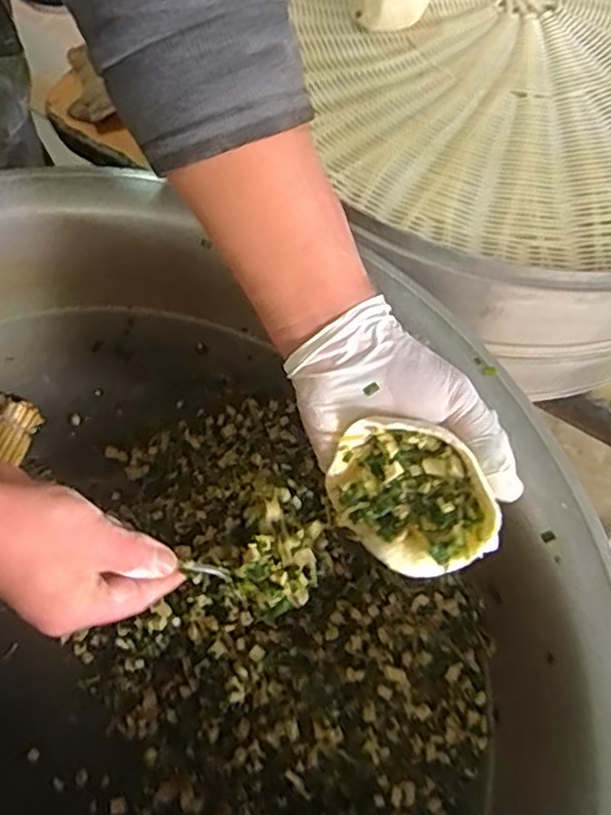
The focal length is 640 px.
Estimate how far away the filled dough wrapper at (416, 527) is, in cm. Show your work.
Opposite edges: (328, 496), (494, 496)
Physical span ~ 9.4 cm
Span in the image = 494 - 328 = 166 px
Depth = focal length * physical span / span in the image = 640 * 9.4 / 166 = 36.2 cm
